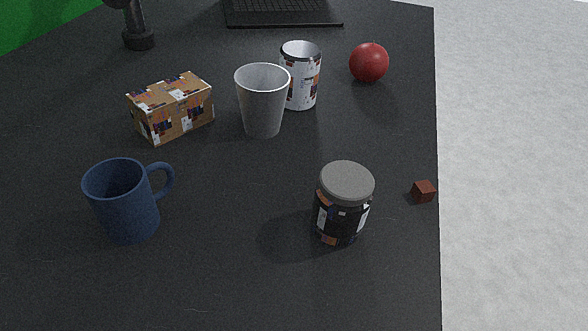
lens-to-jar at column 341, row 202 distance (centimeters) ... 39.6
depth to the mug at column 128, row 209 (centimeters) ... 39.6
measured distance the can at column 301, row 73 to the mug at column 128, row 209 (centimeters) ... 35.6
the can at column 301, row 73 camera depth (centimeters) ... 60.4
